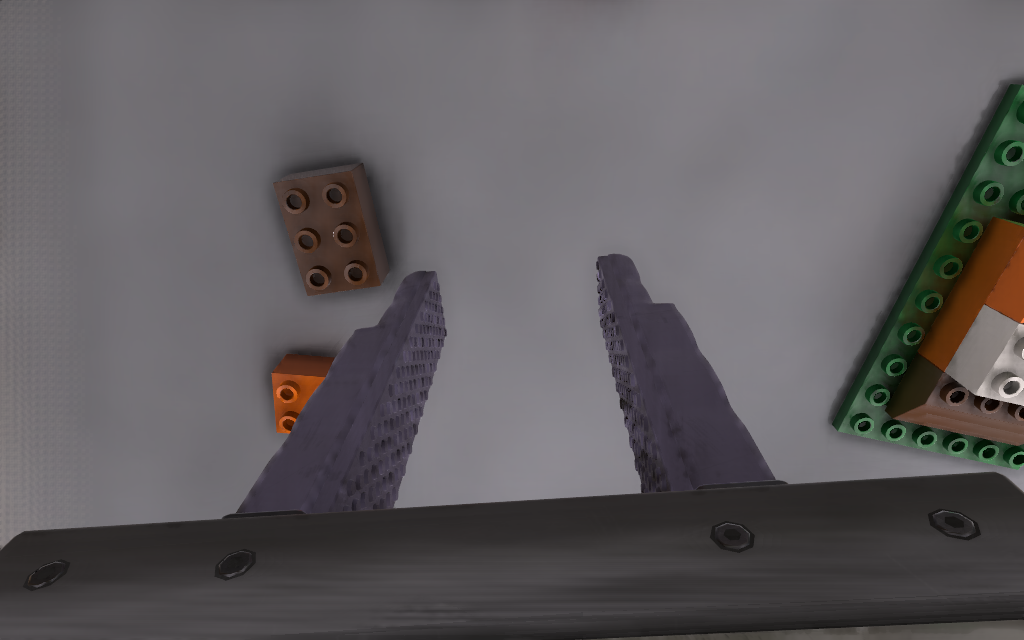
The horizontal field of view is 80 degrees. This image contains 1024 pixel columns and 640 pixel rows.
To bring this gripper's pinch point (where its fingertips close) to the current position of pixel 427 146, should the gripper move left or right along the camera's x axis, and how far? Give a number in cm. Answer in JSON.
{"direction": "left", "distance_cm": 3.7}

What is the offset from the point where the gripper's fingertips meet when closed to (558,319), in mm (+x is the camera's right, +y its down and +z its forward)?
(19, 8, 70)

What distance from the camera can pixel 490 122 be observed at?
0.802 ft

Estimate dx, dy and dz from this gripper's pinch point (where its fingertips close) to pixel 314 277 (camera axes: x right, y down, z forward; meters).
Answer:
(-0.084, -0.009, 0.043)

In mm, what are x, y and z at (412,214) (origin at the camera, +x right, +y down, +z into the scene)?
(-42, -45, 260)

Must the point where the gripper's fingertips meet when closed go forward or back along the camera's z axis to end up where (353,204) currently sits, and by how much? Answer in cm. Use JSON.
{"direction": "forward", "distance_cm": 3.1}

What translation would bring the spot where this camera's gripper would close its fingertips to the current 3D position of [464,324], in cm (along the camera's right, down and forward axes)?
(-2.4, 1.0, 7.2)

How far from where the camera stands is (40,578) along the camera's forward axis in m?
0.074

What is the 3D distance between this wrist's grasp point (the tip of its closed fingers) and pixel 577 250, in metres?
0.066

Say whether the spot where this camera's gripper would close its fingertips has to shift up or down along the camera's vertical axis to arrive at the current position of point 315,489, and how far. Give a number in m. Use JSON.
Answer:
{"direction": "down", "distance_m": 0.036}

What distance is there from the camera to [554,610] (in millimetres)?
63

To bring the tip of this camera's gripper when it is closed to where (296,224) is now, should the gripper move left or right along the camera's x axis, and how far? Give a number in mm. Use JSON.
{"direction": "left", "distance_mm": 88}

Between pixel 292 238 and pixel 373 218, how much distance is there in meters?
0.033

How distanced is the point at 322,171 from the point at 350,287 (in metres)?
0.048

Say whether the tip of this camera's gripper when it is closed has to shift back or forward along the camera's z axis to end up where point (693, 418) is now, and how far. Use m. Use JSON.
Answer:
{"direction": "back", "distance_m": 0.099}

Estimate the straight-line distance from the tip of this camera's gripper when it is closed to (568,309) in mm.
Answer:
72

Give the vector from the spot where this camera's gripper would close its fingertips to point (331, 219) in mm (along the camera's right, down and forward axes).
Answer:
(-74, -32, 33)

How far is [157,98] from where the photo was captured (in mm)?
243

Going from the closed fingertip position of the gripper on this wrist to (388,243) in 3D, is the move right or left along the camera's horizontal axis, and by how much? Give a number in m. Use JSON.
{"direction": "left", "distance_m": 0.056}

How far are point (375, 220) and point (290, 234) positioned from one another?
0.035 metres
